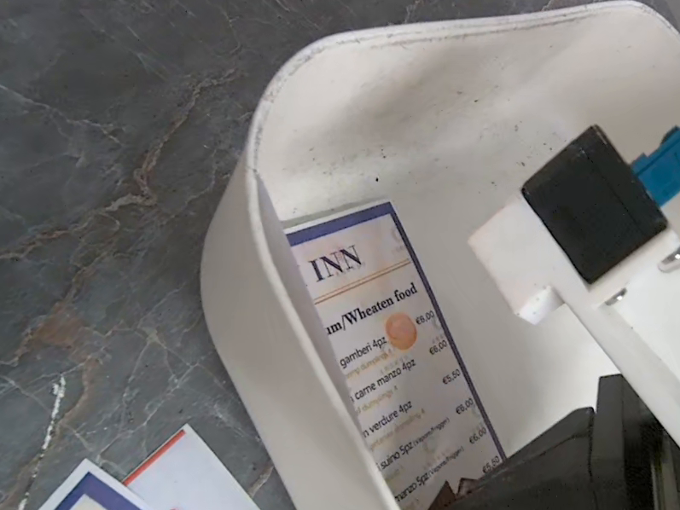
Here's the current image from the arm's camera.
[INFO] farther from camera (the spot at x=609, y=46 vs the spot at x=515, y=234): spot at x=609, y=46
[INFO] the spot at x=219, y=356 z distance from camera (mm): 195
[INFO] depth of the spot at x=205, y=391 (mm): 190
[INFO] farther object (the spot at x=248, y=180 | the spot at x=152, y=163): spot at x=152, y=163
[INFO] viewer distance to the spot at x=144, y=48 (mm): 218
